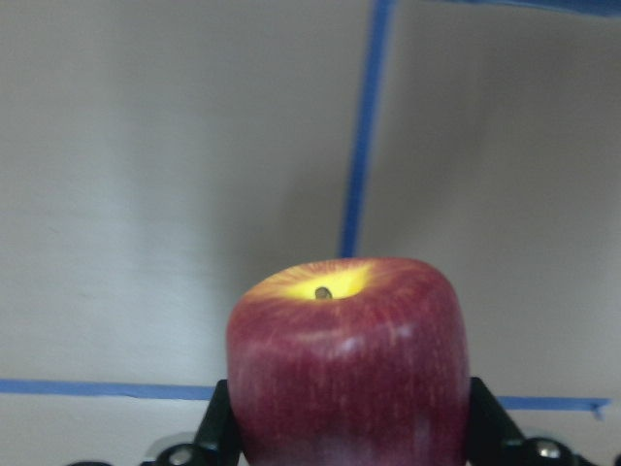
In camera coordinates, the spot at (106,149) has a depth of 9.6 in.
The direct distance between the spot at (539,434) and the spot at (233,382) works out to 9.2 in.
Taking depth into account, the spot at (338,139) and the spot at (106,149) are 4.9 in apart.
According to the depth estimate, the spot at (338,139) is 9.6 in from the camera.
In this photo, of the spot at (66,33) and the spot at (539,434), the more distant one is the spot at (539,434).
